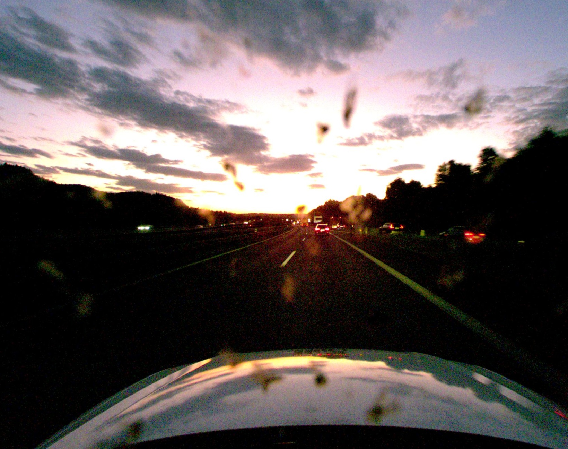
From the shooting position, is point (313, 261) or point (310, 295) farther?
point (313, 261)

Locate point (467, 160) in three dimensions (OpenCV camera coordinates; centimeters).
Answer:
(2654, -909, 4639)

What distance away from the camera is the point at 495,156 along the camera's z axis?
39.9m

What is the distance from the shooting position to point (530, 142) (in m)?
33.8

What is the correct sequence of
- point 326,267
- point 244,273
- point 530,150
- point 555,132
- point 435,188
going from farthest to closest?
point 435,188 → point 530,150 → point 555,132 → point 326,267 → point 244,273

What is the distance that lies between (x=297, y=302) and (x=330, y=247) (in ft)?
49.9

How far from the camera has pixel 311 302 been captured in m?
6.47

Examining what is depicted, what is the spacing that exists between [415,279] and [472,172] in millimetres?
44478

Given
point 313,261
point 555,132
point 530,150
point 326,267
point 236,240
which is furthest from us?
point 530,150

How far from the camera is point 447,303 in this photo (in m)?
5.94

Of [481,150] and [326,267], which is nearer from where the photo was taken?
[326,267]

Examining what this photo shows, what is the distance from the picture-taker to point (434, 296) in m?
6.52

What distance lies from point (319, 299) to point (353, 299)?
0.68m

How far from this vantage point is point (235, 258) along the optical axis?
1587cm

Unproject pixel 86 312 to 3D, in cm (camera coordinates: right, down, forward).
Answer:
(-353, 155, 642)

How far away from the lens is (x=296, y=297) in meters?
6.94

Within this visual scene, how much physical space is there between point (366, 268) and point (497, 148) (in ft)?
129

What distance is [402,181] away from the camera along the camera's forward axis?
223 ft

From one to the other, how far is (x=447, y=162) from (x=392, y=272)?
1855 inches

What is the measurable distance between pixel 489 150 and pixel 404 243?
1066 inches

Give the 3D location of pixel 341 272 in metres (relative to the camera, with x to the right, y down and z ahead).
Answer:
(1.80, 1.46, 10.37)

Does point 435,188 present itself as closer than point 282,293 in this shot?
No

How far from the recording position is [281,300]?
6.77 m
